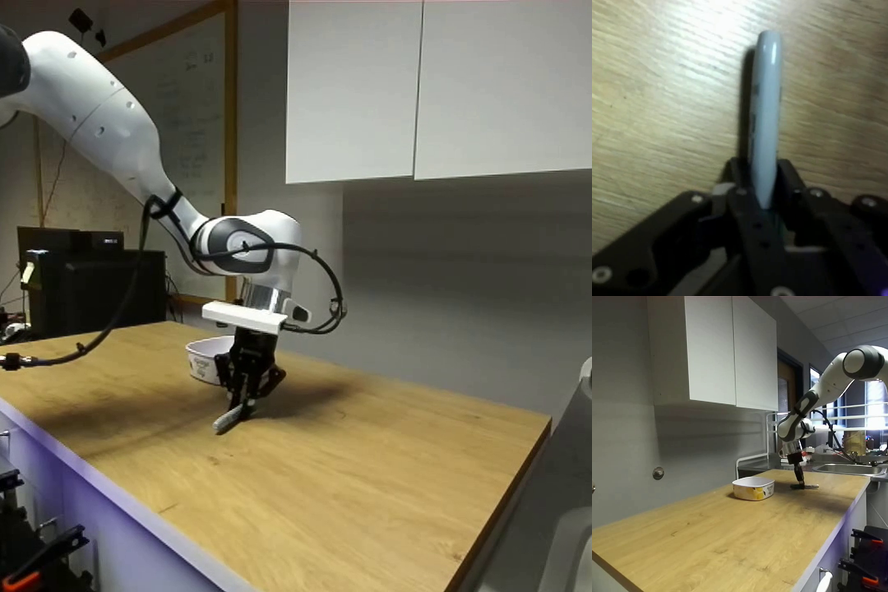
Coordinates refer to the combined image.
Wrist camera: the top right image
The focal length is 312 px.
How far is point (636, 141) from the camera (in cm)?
16.9
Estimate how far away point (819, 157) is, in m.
0.181
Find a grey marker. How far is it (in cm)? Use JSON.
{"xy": [767, 95], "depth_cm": 15.3}
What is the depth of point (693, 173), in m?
0.174
